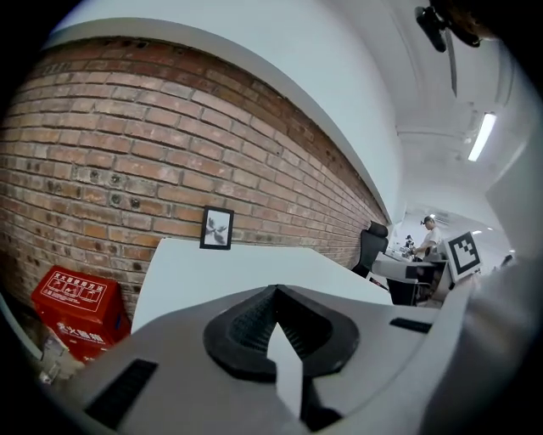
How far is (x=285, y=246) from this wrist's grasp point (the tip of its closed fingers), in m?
0.607

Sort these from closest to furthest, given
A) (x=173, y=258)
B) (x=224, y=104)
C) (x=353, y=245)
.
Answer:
(x=173, y=258), (x=224, y=104), (x=353, y=245)

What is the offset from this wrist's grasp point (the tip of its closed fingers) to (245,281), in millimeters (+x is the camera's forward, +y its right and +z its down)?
(207, -79, 115)

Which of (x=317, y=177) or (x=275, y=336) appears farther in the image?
(x=317, y=177)

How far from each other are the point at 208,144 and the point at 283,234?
53.2cm

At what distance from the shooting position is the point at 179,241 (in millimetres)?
384

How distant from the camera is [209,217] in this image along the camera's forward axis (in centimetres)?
42.5

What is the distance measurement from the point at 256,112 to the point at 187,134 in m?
0.285

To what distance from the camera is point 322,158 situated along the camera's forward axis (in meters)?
0.702

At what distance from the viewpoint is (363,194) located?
1.180m

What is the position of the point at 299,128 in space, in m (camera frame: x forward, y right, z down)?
(0.558, 0.135, -0.452)

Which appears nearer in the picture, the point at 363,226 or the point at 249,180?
the point at 249,180

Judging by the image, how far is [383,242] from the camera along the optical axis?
1.341 metres

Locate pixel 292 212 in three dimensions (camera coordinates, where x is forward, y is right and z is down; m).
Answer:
(0.670, 0.106, -0.031)

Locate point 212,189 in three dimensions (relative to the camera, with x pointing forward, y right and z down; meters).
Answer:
(0.430, -0.215, -0.104)

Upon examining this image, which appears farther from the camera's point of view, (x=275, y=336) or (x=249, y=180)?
(x=249, y=180)

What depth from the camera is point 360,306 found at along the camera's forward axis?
0.180 feet

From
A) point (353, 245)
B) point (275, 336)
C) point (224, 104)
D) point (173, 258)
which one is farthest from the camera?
point (353, 245)

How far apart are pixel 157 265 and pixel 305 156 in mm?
745

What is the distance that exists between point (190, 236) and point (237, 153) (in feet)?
1.171

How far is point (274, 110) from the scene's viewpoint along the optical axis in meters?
0.465

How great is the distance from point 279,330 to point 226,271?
20.8 cm

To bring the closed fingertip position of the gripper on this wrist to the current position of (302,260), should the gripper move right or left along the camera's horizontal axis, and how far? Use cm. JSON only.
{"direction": "right", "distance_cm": 13.4}

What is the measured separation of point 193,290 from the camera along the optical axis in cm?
22.5

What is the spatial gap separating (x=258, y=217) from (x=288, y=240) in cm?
24.0

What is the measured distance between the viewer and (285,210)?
2.097 ft

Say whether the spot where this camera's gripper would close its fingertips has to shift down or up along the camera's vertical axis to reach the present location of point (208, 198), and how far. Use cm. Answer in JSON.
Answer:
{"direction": "up", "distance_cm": 12.7}
